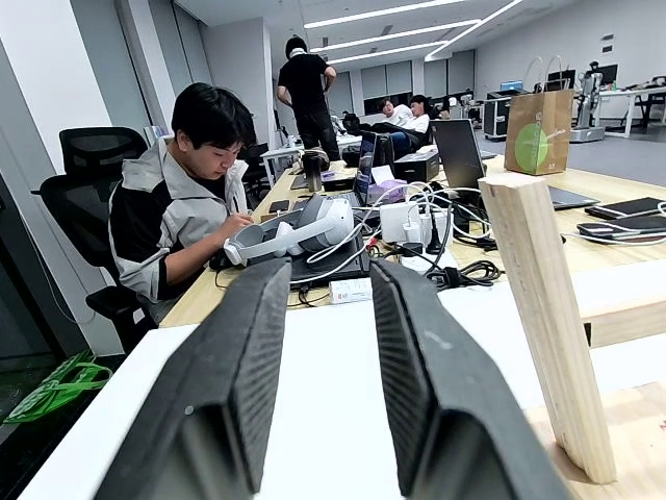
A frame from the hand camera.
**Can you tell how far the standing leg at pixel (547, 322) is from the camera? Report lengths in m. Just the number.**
0.181

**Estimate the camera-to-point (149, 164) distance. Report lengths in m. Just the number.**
0.915

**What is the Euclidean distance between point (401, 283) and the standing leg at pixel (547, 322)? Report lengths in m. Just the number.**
0.154

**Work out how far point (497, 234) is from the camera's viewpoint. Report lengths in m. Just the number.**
0.196

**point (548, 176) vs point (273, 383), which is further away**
point (548, 176)

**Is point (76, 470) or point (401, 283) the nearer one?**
point (401, 283)

